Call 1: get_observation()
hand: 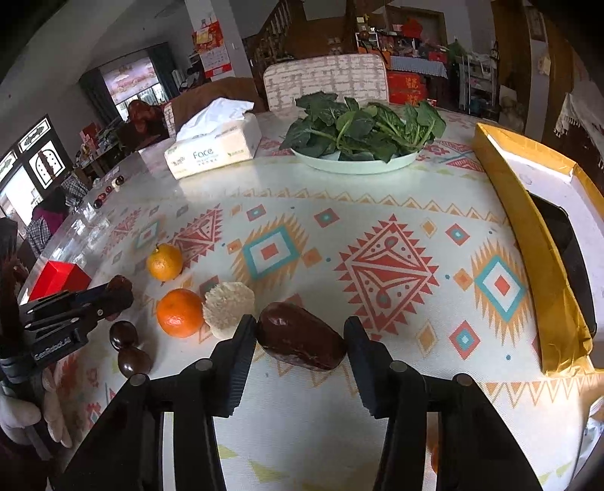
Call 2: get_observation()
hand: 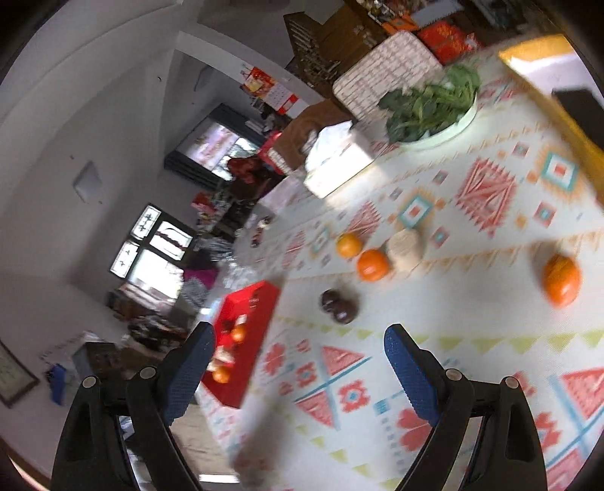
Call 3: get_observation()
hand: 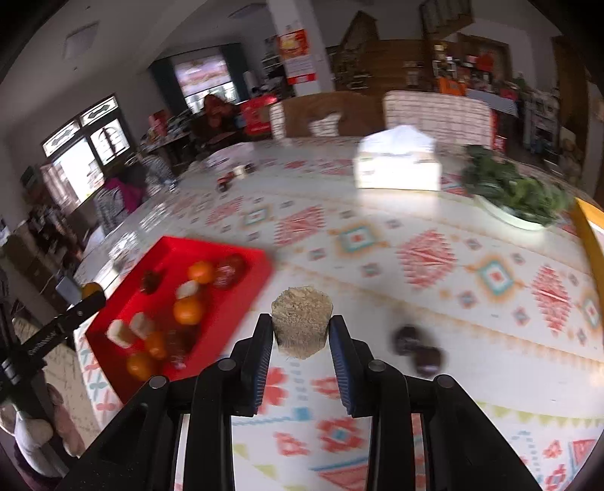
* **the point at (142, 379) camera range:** 19 centimeters.
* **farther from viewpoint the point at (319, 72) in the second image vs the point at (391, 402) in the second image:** The point at (319, 72) in the second image.
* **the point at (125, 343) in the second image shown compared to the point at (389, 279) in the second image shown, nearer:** The point at (389, 279) in the second image shown.
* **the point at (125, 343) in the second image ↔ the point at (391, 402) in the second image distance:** 300 centimeters.
